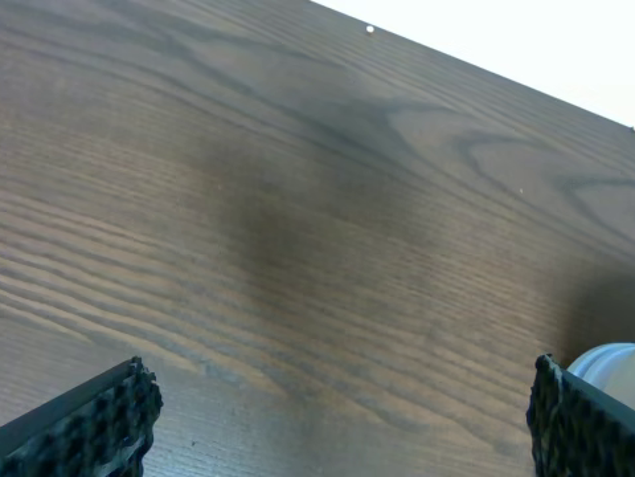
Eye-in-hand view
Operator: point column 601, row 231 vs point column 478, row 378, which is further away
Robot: point column 601, row 231
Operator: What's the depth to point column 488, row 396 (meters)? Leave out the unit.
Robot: 0.320
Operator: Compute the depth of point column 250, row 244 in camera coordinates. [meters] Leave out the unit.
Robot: 0.331
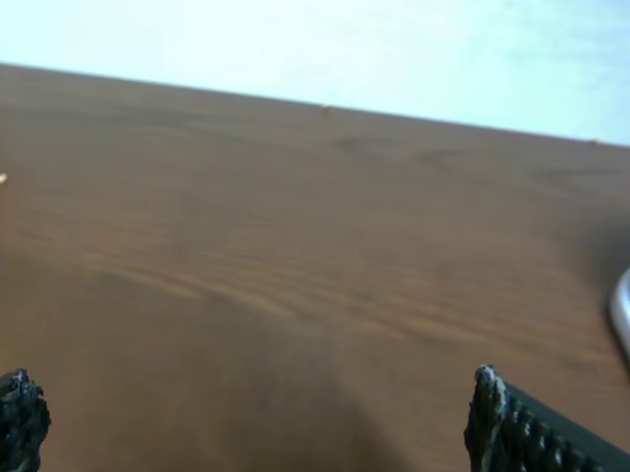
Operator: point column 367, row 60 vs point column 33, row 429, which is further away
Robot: point column 367, row 60
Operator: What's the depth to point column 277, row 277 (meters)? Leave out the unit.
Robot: 0.334
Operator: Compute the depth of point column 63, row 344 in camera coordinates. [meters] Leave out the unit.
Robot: 0.266
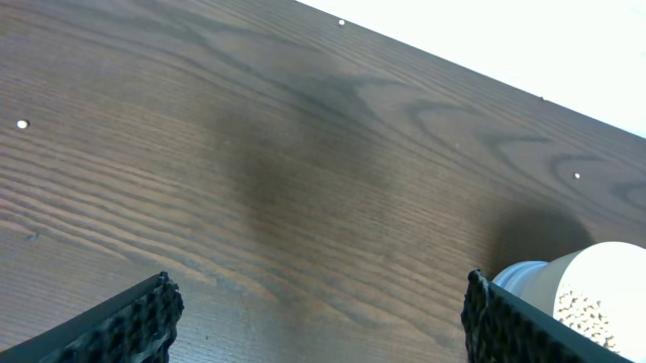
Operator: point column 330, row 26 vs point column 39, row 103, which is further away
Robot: point column 330, row 26
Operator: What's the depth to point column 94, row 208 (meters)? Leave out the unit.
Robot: 0.288
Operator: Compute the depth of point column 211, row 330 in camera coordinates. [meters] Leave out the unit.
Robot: 0.278
